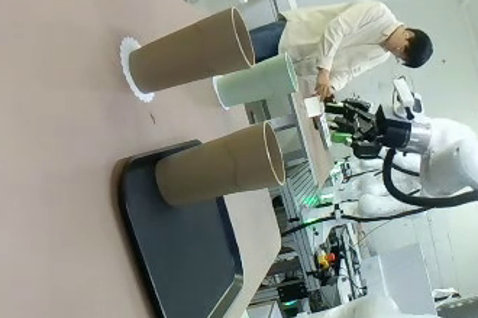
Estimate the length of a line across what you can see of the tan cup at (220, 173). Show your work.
Physical size ≈ 7.0 cm
Edge pixels: (213, 141), (225, 195)
Apparent size = √((225 − 213)² + (195 − 141)²) = 55 px
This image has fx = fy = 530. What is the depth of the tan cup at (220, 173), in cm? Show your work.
Depth = focal length × physical size / apparent size = 530 × 7.0 / 55 = 67.5 cm
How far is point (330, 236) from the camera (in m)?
2.924
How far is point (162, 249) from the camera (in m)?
0.650
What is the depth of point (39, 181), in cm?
43.8
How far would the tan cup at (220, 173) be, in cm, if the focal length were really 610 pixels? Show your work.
Depth = focal length × physical size / apparent size = 610 × 7.0 / 55 = 77.6 cm
